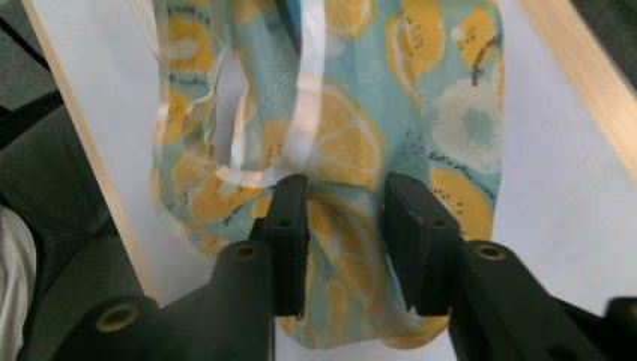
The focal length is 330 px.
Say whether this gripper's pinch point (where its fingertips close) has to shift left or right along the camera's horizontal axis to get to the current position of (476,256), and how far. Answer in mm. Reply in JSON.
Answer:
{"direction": "right", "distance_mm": 25}

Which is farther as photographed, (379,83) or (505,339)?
(379,83)

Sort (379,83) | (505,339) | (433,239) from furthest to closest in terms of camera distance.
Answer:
(379,83)
(433,239)
(505,339)

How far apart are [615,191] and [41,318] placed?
2.286 feet

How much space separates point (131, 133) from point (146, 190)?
0.225 feet

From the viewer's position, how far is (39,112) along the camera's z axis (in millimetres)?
581

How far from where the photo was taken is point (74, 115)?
0.374m

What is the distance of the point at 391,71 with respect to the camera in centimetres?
12.1

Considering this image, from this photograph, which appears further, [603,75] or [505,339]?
[603,75]

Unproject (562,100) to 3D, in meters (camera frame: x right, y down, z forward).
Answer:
(0.271, -0.090, 0.357)

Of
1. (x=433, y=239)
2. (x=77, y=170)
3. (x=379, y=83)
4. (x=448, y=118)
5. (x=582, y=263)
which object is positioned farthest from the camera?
(x=77, y=170)

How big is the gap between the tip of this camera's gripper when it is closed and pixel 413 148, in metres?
0.043

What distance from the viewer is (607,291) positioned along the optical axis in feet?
1.084

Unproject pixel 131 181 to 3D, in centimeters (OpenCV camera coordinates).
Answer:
(-20.6, 0.0, 35.9)

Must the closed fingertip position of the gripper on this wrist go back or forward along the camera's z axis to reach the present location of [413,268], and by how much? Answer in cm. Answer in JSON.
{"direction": "back", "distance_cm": 3.3}

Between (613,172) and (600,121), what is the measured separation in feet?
0.192

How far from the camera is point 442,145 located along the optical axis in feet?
0.526

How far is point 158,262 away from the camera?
34.8 centimetres

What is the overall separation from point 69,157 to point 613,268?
2.270 ft

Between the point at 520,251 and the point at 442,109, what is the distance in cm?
25.6

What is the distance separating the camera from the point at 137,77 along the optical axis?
1.224 feet

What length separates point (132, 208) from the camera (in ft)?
1.165

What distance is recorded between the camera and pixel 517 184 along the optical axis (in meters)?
0.346

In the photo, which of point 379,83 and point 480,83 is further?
point 480,83

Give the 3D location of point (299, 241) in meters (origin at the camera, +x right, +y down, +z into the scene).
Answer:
(-0.004, 0.014, 0.077)

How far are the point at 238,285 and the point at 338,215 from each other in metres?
0.055

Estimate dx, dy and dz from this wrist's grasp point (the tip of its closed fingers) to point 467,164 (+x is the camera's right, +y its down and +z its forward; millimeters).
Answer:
(63, -16, 43)
